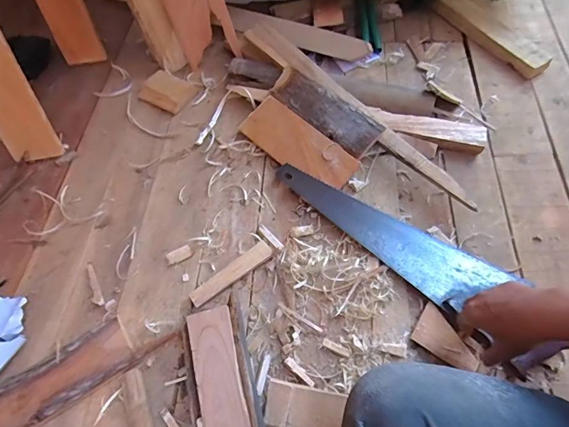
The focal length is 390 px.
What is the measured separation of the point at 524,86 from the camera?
2.615ft

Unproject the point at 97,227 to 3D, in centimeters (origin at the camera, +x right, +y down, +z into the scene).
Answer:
(-34.1, 2.7, 70.4)

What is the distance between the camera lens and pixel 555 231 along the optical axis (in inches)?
25.14

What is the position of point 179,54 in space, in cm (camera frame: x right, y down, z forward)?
(-24.0, -36.3, 88.0)

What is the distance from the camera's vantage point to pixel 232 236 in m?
0.677

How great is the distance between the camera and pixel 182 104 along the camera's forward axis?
0.838m

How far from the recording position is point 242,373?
0.507 meters

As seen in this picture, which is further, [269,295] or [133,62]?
[133,62]

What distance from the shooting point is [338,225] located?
653 millimetres

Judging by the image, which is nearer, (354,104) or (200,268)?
(200,268)

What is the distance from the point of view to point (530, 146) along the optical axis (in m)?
0.720

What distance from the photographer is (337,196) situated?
2.217 feet

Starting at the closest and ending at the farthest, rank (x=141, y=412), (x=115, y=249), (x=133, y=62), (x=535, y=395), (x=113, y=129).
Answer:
(x=535, y=395), (x=141, y=412), (x=115, y=249), (x=113, y=129), (x=133, y=62)

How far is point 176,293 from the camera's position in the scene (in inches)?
24.86

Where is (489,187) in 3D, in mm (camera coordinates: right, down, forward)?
(367, -46, 690)

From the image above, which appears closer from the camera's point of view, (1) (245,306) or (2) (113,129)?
(1) (245,306)

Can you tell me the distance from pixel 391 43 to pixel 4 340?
3.143 feet

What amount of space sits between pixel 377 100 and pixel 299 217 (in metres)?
0.300

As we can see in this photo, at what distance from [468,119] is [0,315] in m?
0.883

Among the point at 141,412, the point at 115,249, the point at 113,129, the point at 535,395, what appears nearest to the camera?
the point at 535,395

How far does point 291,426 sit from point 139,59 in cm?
89.1

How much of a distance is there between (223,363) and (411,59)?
0.736 m

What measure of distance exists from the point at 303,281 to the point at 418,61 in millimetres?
563
